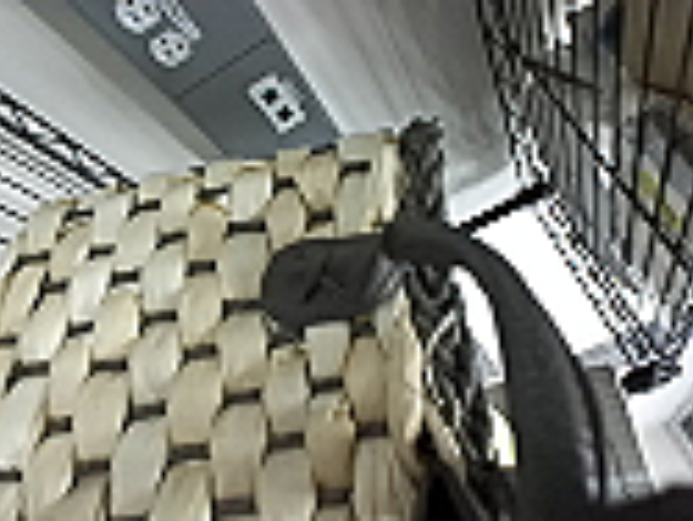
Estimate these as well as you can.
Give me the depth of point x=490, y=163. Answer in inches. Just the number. 32.0
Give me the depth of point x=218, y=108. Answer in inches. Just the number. 21.3
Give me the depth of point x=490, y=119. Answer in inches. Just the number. 28.8
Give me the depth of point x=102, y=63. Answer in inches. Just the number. 20.2
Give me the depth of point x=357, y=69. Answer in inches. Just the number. 24.0
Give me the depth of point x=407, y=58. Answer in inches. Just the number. 24.2
